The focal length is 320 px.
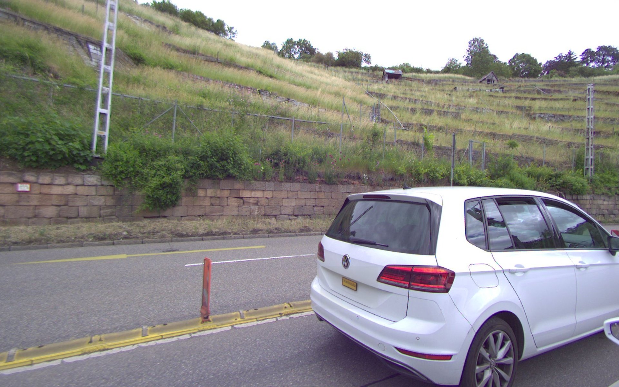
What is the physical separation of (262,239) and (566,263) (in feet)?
25.3

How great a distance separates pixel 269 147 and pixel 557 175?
17896 millimetres

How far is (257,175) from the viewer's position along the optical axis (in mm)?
11346

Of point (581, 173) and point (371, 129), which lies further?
point (581, 173)

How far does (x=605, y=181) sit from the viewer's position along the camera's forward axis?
67.5 feet

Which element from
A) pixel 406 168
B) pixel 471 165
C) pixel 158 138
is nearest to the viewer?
pixel 158 138

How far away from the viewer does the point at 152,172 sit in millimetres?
9502

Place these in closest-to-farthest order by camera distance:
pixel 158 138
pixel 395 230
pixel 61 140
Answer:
1. pixel 395 230
2. pixel 61 140
3. pixel 158 138

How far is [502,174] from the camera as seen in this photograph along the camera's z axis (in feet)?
59.3

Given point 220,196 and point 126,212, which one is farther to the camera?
point 220,196

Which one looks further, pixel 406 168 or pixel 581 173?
pixel 581 173

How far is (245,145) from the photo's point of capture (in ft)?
43.7

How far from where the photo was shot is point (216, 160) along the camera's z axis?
419 inches

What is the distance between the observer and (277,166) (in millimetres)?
12254

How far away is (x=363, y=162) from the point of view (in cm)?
1392

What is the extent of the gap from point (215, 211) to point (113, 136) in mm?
4435

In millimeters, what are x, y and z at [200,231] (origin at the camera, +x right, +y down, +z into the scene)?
(-3412, 1038, 9687)

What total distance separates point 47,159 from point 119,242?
287 cm

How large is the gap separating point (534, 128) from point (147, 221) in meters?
37.7

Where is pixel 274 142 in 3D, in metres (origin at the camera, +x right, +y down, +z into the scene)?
(-1.69, -2.35, 14.54)

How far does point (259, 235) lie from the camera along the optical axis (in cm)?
1029

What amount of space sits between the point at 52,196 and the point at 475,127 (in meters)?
30.2

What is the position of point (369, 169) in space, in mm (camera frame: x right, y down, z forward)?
(2554, -1134, 14041)
